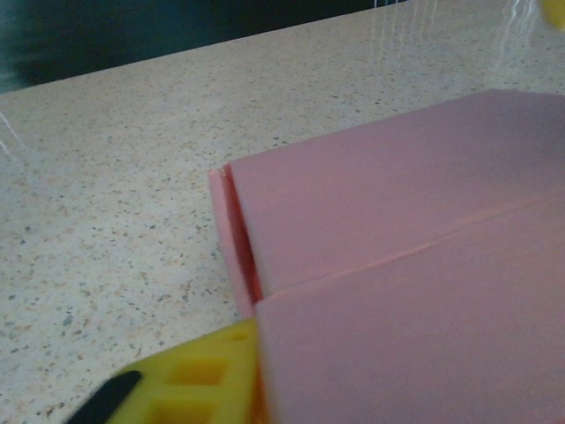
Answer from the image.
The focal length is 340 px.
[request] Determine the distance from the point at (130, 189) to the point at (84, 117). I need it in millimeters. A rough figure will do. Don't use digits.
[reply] one hundred forty millimetres
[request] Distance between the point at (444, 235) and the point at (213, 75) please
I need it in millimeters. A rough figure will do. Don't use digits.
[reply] three hundred twenty-five millimetres
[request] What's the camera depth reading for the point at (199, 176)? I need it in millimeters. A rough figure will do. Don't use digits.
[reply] two hundred thirty millimetres
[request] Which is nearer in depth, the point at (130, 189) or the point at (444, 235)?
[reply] the point at (444, 235)
